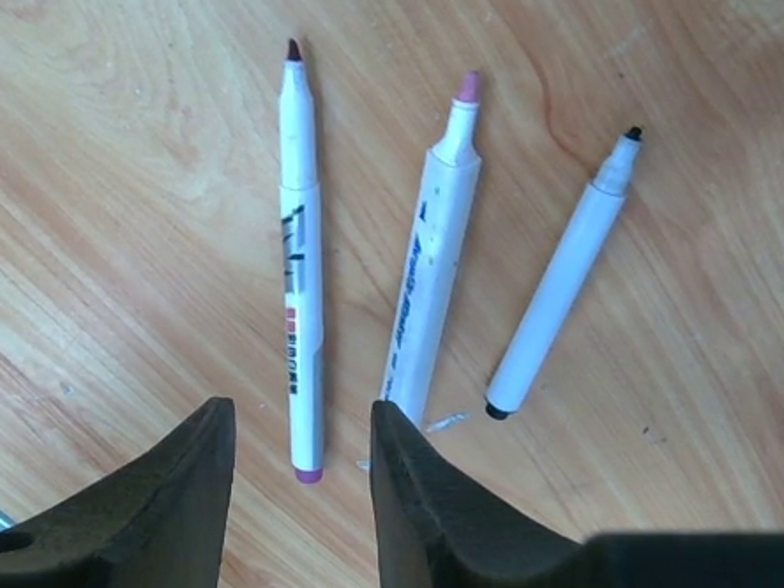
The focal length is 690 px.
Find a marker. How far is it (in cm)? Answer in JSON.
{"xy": [595, 212], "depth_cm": 15.7}
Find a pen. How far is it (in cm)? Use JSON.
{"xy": [297, 112], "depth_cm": 15.7}
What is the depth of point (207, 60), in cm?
16.2
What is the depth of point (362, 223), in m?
0.178
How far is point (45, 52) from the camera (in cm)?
16.8
